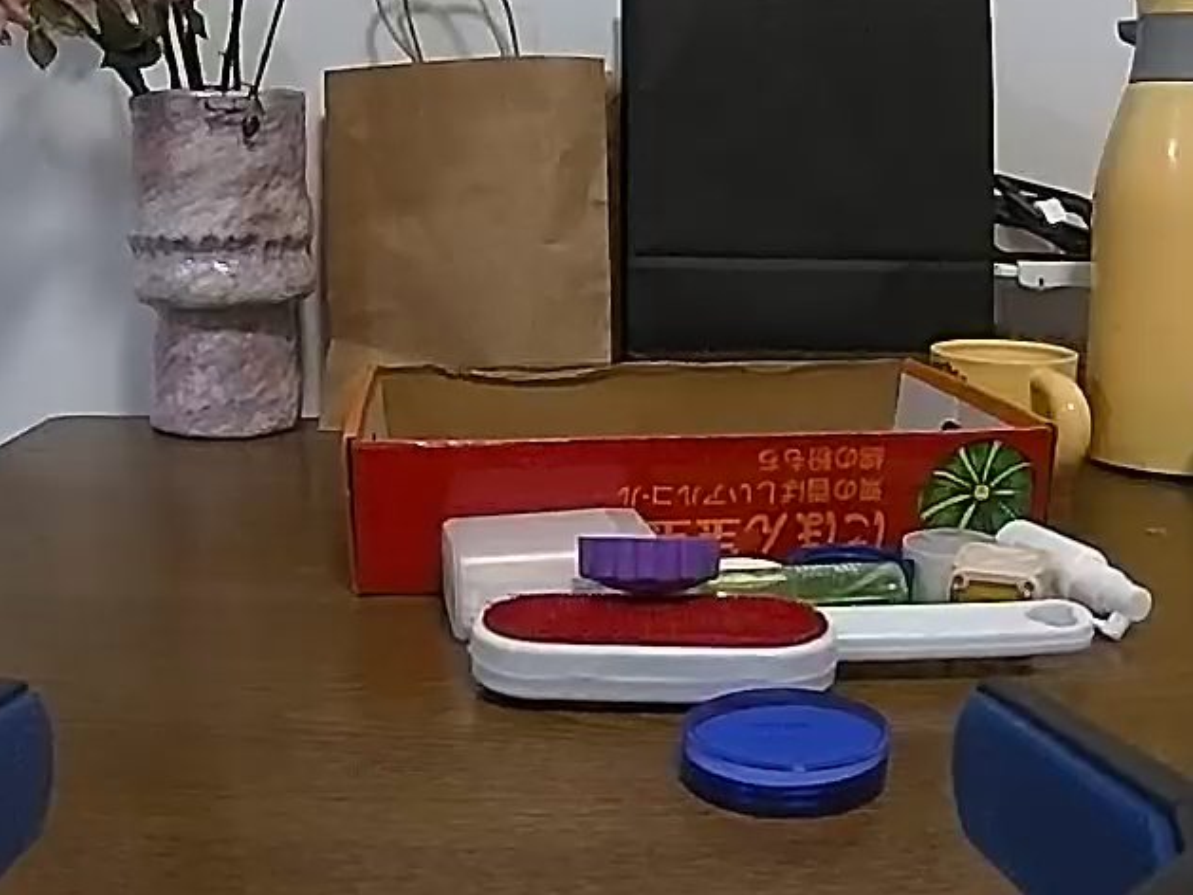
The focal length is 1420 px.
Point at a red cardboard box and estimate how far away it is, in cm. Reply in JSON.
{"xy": [772, 457], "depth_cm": 61.9}
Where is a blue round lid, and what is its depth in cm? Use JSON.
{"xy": [772, 749], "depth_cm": 41.6}
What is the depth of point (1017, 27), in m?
1.018
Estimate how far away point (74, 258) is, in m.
1.067
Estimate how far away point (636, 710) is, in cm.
48.8
